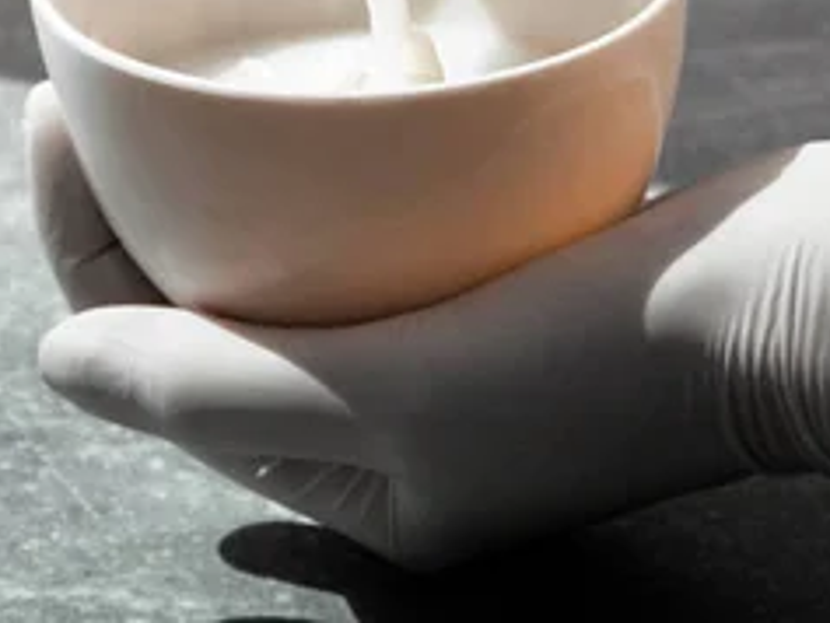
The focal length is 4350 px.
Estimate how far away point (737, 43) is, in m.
1.048
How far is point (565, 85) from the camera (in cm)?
76.3
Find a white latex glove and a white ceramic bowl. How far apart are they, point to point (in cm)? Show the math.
White latex glove: at (667, 351), depth ~ 79.5 cm
White ceramic bowl: at (358, 155), depth ~ 75.5 cm
Difference across the image ~ 6.7 cm
Depth difference = 79.5 - 75.5 = 4.0 cm
Total distance = sqrt(difference across the image**2 + depth difference**2) = sqrt(6.7**2 + 4.0**2) = 7.8 cm
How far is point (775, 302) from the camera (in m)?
0.787
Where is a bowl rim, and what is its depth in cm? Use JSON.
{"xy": [397, 96], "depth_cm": 75.0}
